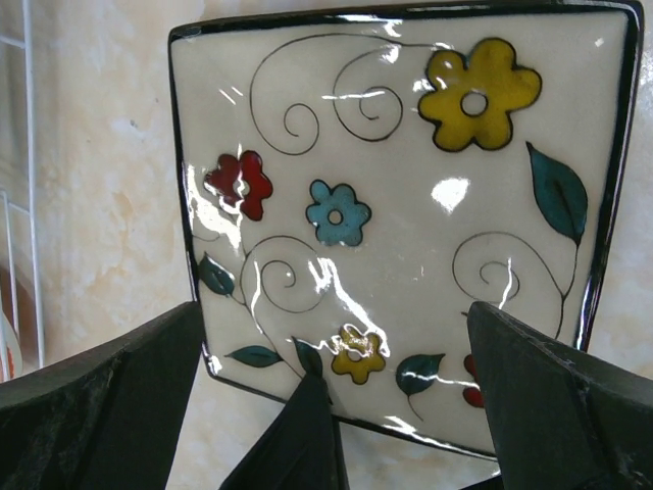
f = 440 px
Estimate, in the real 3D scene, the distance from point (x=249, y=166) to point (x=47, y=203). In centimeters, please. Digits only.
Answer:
19.7
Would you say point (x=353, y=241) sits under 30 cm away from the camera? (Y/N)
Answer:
Y
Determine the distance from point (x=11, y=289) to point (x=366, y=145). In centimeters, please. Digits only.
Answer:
35.6
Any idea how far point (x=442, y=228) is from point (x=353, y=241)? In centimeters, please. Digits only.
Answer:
4.7
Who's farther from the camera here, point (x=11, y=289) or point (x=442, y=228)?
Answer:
point (x=11, y=289)
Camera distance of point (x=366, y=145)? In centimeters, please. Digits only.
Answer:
20.9
